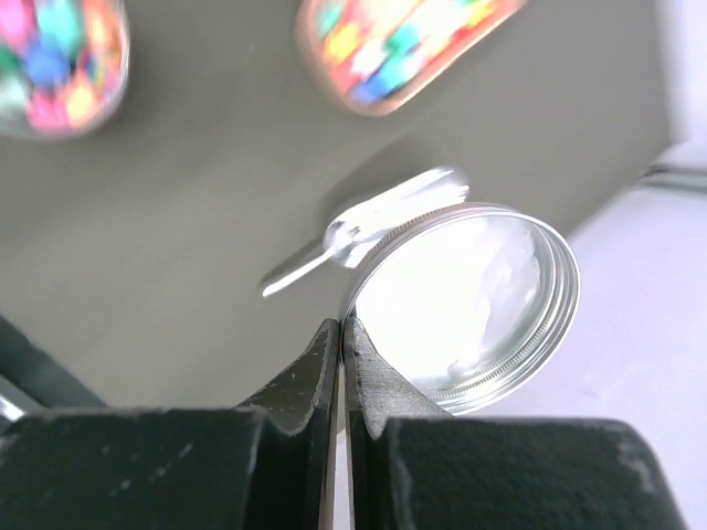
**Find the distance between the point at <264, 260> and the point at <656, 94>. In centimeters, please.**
Around 51.8 cm.

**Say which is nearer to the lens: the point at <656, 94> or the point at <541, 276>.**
The point at <541, 276>, I think.

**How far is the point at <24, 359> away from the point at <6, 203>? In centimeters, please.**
Around 12.0 cm.

